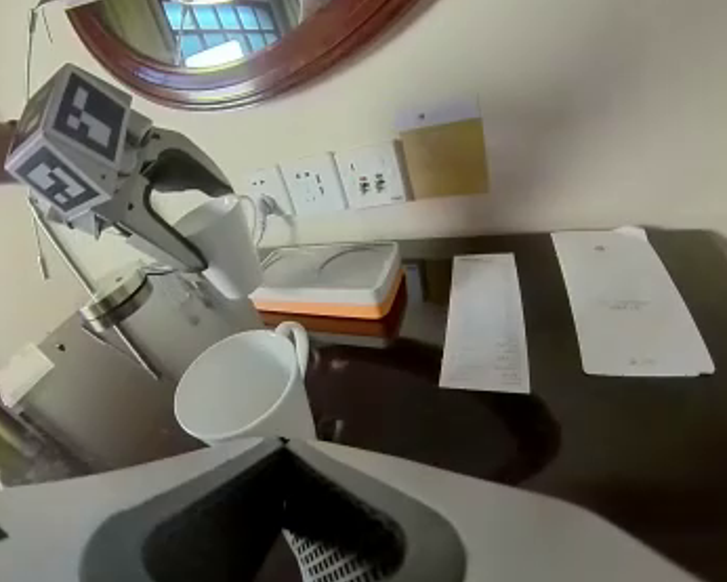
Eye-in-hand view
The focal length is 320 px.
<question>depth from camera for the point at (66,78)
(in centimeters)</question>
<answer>11.9 cm</answer>
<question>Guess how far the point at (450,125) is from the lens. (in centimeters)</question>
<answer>36.1 cm</answer>
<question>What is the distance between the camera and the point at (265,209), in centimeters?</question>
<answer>50.3 cm</answer>
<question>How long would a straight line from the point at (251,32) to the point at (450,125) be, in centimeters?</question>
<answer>29.2 cm</answer>
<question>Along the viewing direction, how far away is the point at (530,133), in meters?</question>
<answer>0.339 m</answer>
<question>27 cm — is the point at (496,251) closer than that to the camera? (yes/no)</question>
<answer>No</answer>
